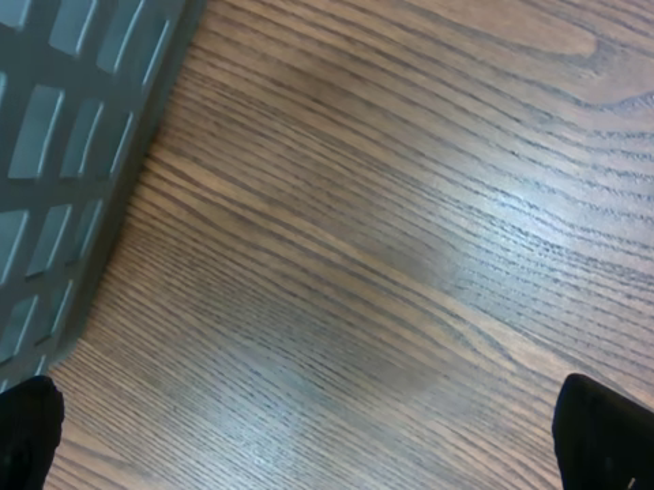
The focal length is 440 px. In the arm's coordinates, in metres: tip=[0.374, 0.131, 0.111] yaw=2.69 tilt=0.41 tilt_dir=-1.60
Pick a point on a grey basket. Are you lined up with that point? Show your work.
Grey basket: pixel (14, 87)
Spot straight below the gripper: (338, 296)
Gap right in the picture ~ -0.083 m
Gap up in the picture ~ 0.075 m
Picture right, in the arm's axes = (cos(yaw), sin(yaw)) = (cos(2.69), sin(2.69)) = (-0.900, 0.436)
Picture up, in the arm's axes = (-sin(yaw), cos(yaw)) = (-0.436, -0.900)
Move = gap right * picture right + gap up * picture up = -0.083 * (-0.900, 0.436) + 0.075 * (-0.436, -0.900) = (0.042, -0.104) m
Goal = tip + move = (0.374, 0.131) + (0.042, -0.104) = (0.416, 0.027) m
Distance to move = sqrt(0.042**2 + (-0.104)**2) = 0.112 m
Lined up (within 0.02 m)? 0.112 >= 0.02, so no
